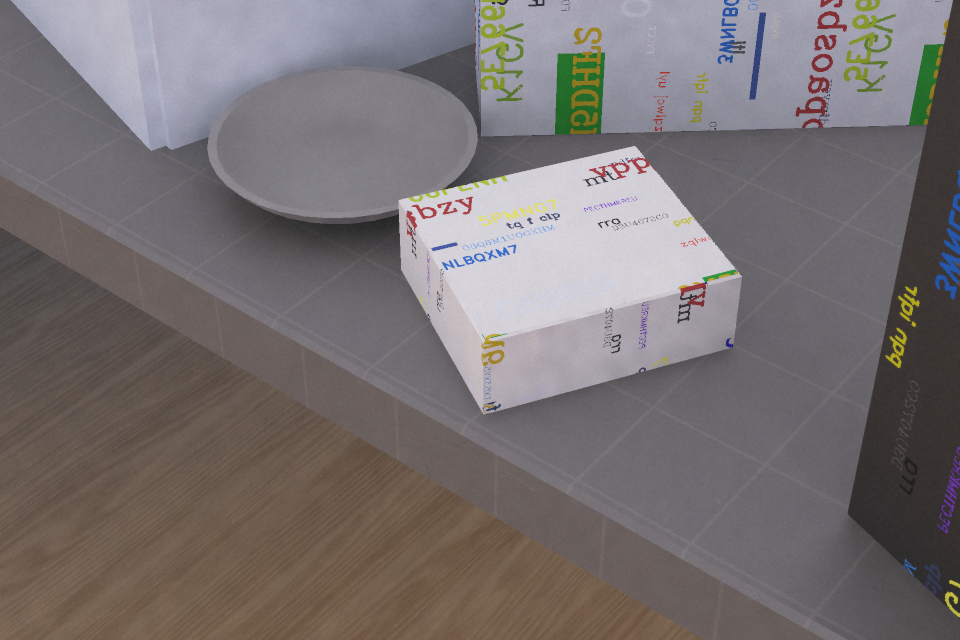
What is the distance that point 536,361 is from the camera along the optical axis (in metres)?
0.474

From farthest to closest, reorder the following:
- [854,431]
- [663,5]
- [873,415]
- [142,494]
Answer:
[142,494] > [663,5] > [854,431] > [873,415]

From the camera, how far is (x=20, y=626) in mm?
1199

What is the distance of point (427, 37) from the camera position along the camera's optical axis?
24.54 inches

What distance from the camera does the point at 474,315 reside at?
470 mm

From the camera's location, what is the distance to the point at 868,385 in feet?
1.608

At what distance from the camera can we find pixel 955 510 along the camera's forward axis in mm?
408

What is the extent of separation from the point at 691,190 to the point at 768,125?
47mm

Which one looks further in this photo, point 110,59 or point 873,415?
point 110,59

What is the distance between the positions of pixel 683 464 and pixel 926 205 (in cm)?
11.8

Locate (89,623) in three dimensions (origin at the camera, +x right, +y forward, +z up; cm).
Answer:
(-28.2, 120.1, -21.9)

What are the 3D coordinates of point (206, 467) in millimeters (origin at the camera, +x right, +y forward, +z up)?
(-217, 1322, -117)

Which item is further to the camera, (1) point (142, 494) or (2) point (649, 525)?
(1) point (142, 494)

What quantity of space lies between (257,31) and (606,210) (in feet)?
0.493

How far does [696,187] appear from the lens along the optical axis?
0.566 m

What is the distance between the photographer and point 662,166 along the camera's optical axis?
1.889 feet

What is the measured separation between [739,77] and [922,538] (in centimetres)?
20.9
